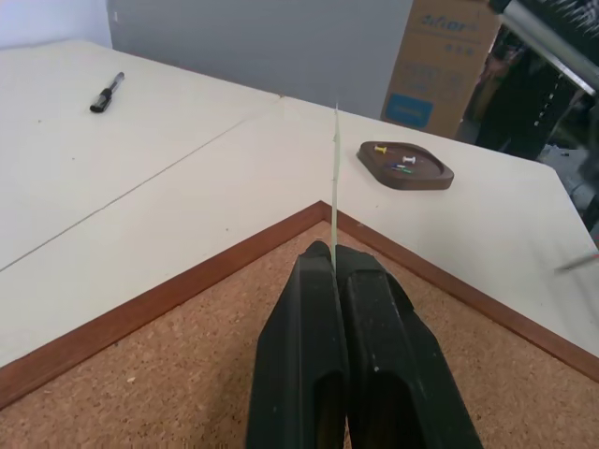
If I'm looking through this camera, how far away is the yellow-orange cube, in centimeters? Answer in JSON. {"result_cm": null}
